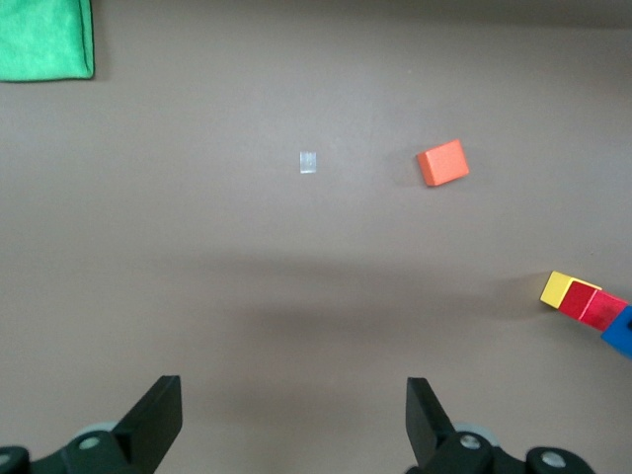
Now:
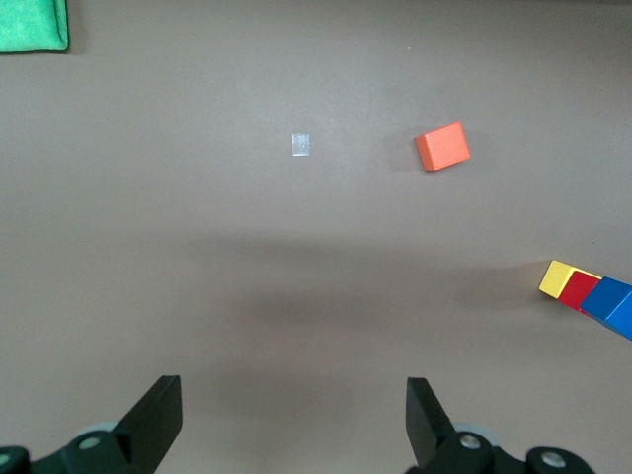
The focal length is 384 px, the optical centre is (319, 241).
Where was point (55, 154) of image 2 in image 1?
[79, 172]
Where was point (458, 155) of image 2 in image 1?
[458, 171]
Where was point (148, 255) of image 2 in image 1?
[163, 267]
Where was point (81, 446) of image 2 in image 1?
on the gripper
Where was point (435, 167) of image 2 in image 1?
[436, 182]
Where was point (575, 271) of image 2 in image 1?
[574, 281]
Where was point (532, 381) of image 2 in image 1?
[536, 391]
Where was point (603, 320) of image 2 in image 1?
[603, 330]
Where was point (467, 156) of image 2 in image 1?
[466, 171]
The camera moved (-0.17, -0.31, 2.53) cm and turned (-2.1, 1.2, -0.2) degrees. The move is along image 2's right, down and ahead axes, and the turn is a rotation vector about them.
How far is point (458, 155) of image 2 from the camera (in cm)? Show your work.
Same point in image 1: (458, 171)
Lens distortion: small
With the camera's turn undone = (458, 171) rotated by (2.1, -1.2, 0.2) degrees = (450, 157)
Disparity in x = 450 - 458 = -8 px, too small to triangulate
Estimated depth ≈ 49.9 cm
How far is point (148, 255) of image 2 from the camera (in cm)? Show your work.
Same point in image 1: (163, 267)
Lens distortion: small
With the camera's turn undone = (163, 267) rotated by (2.1, -1.2, 0.2) degrees = (154, 252)
Disparity in x = 154 - 148 = 6 px, too small to triangulate
Estimated depth ≈ 56.3 cm
